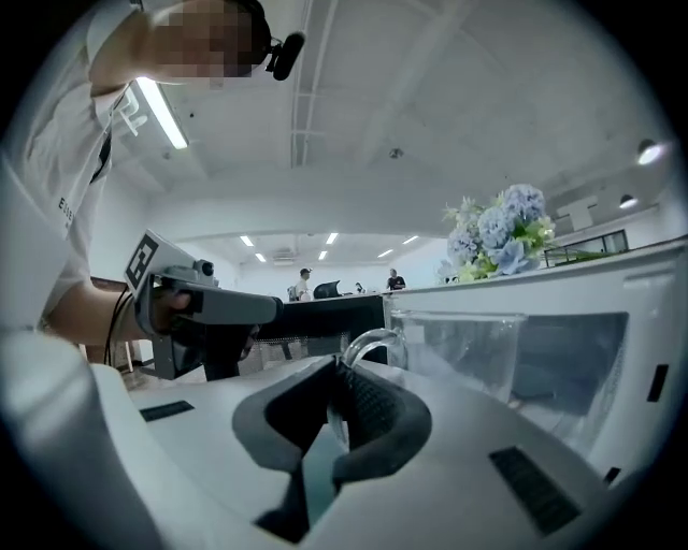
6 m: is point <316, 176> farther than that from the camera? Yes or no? no
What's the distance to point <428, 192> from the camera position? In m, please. 3.3 m
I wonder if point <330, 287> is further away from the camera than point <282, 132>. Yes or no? no
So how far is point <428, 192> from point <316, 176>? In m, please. 2.6 m
